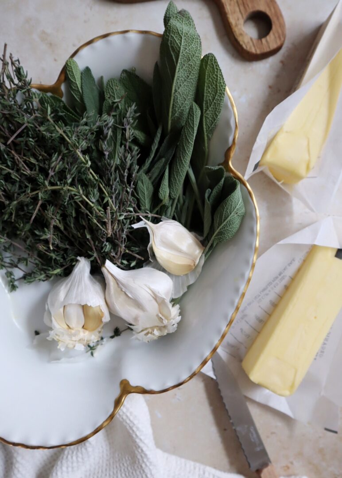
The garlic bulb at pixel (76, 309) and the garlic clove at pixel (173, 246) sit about 0.076 m from each other.
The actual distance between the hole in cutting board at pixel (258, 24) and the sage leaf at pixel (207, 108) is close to 0.115 m.
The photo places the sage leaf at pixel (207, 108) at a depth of 0.383 m.
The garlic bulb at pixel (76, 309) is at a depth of 0.383 m.
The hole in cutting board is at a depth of 0.453 m.
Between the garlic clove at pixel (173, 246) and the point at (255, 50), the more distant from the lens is the point at (255, 50).
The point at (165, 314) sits 0.380 m from the camera.
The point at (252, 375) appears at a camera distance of 0.448 m.
